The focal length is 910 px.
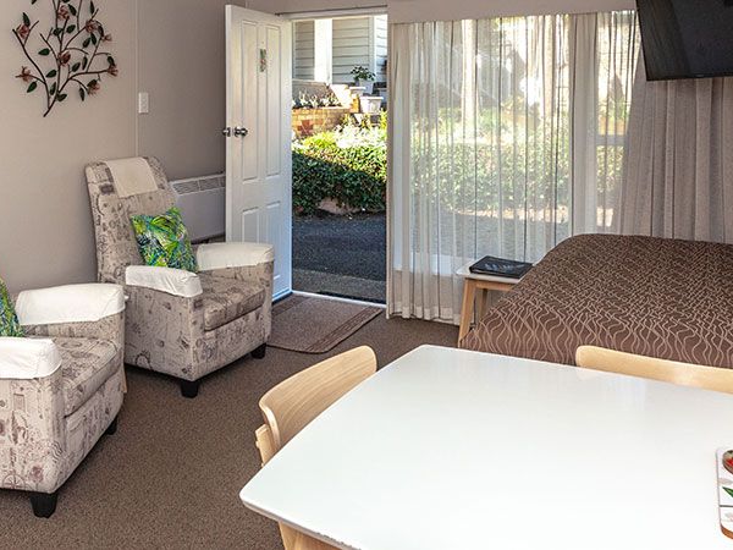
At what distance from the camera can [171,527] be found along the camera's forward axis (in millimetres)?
2785

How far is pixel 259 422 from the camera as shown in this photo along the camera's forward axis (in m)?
3.73

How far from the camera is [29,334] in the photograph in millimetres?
3517

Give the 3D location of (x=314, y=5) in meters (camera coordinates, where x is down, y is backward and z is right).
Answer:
(-1.74, -5.90, -0.34)

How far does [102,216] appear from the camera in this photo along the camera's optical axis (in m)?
4.25

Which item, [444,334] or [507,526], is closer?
[507,526]

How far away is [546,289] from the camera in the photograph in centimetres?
331

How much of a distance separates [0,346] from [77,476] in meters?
0.65

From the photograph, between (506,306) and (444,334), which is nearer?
(506,306)

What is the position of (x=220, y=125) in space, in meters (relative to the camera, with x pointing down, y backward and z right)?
(-0.96, -5.79, -0.94)

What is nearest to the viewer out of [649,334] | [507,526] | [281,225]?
[507,526]

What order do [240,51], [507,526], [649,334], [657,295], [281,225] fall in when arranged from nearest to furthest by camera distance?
1. [507,526]
2. [649,334]
3. [657,295]
4. [240,51]
5. [281,225]

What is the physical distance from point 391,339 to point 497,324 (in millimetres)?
2444

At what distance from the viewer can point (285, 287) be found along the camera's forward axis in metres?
6.42

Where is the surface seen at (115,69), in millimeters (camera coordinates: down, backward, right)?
(-1056, -4557, -1283)

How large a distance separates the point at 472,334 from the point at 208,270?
2.15 meters

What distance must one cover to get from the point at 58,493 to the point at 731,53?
320 cm

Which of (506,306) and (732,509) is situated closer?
(732,509)

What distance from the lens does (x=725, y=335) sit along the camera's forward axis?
2725mm

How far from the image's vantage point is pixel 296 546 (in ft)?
5.17

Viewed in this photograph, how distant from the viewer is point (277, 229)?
613cm

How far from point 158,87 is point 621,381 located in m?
3.68

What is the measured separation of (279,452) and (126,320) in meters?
2.93
